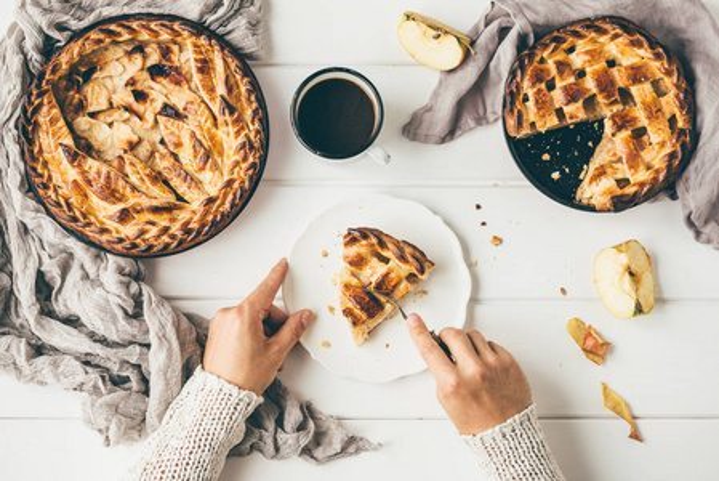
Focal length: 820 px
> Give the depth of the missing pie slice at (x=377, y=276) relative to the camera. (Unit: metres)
Approximately 0.86 meters.
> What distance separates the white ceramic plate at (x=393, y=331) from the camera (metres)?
Around 0.89 meters.
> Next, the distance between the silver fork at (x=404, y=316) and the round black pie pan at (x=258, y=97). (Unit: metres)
Looks like 0.28 meters.
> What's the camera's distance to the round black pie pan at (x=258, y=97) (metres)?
The round black pie pan at (x=258, y=97) sits about 0.86 meters away.
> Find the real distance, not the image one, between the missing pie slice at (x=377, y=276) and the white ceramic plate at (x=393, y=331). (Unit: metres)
I get 0.07 meters.
